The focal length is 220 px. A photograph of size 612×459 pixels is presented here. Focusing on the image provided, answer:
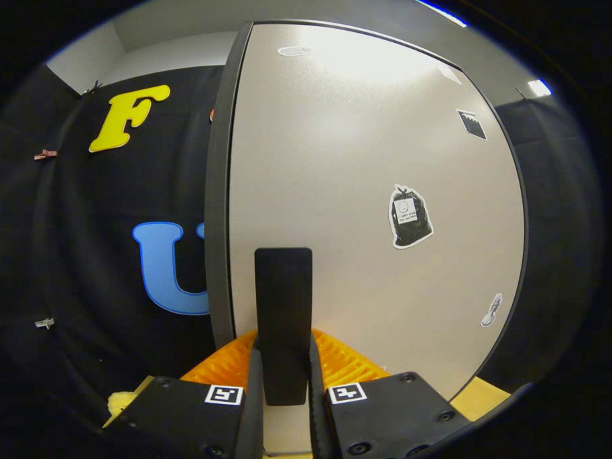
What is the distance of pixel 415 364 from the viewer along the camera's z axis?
0.511 ft

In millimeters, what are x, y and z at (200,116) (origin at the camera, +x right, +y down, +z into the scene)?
(-330, -426, 560)

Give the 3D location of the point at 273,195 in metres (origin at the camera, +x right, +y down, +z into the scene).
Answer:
(-0.021, -0.026, 0.143)

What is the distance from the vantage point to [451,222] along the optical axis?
0.526 ft

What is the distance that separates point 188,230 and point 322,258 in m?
0.511

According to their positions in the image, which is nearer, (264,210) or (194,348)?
(264,210)

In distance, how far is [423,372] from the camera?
0.156 meters

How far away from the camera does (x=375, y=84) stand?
158mm

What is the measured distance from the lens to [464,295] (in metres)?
0.164

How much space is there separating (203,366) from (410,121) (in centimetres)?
25.3

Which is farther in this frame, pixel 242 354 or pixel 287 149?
pixel 287 149

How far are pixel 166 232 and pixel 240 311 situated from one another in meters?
0.507

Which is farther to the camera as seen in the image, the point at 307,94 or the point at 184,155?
the point at 184,155

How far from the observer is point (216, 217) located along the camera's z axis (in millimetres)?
136

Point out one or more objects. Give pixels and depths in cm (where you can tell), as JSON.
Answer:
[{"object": "shoe cabinet door", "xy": [374, 155], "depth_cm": 15.3}, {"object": "trash-bag sticker", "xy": [409, 216], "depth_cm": 15.5}, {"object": "small pale sticker", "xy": [493, 310]}, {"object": "black upright handle", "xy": [283, 288], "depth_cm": 10.7}]

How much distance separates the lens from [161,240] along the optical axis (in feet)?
1.656

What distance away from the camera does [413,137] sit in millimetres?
158

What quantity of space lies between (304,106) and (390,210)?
0.368 ft
